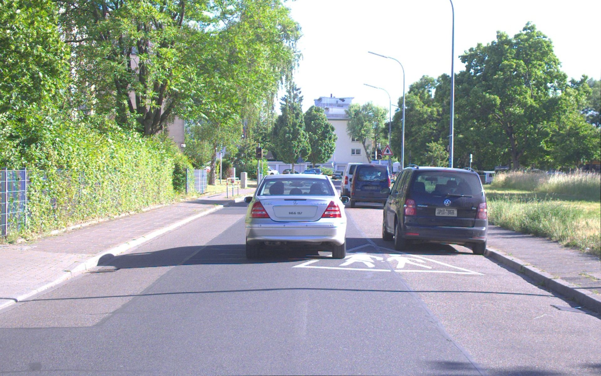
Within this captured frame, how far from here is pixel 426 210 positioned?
19.8 metres

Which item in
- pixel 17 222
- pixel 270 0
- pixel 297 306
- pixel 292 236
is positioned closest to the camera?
pixel 297 306

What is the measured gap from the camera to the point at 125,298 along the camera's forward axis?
13.3 m

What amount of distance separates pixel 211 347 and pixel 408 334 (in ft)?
6.79

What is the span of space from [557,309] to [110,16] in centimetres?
3387

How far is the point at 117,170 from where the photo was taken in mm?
29867

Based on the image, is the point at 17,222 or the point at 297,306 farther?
the point at 17,222

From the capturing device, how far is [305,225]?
16807mm

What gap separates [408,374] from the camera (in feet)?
27.1

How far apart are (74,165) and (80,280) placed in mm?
8915

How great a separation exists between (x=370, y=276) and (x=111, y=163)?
14607 mm

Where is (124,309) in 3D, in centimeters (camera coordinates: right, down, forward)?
(-197, 141, 1218)

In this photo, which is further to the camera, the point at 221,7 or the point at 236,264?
the point at 221,7

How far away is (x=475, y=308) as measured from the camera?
12405 mm

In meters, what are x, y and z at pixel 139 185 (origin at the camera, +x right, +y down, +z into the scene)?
(-4.94, 0.04, 33.33)

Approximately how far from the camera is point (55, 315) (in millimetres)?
11822

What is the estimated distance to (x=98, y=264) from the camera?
17427 mm

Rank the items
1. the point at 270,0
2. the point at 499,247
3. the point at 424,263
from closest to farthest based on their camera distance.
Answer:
the point at 424,263 < the point at 499,247 < the point at 270,0

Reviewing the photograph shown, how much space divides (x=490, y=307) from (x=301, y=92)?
60.2 metres

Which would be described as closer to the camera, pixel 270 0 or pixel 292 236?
pixel 292 236

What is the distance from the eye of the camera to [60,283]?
1520 cm

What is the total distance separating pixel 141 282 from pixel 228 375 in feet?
23.9

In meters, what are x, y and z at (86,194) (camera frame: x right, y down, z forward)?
(-5.16, 0.25, 26.09)
